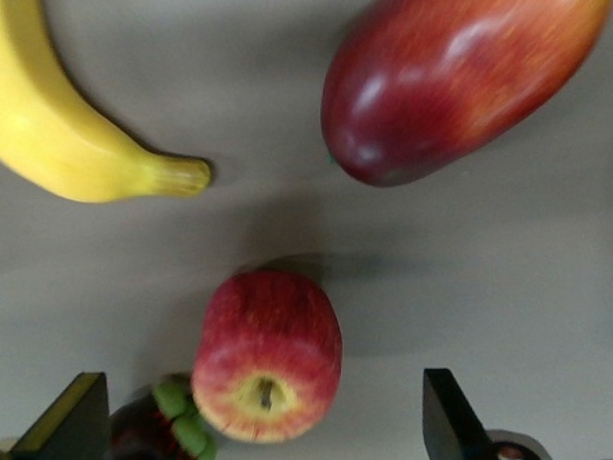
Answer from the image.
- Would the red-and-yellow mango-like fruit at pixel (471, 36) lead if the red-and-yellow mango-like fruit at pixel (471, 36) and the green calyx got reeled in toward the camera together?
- Yes
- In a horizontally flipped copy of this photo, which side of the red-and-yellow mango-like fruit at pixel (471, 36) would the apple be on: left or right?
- Right
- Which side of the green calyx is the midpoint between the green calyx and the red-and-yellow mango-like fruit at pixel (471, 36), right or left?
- Right
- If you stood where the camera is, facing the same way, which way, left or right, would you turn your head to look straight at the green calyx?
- Left
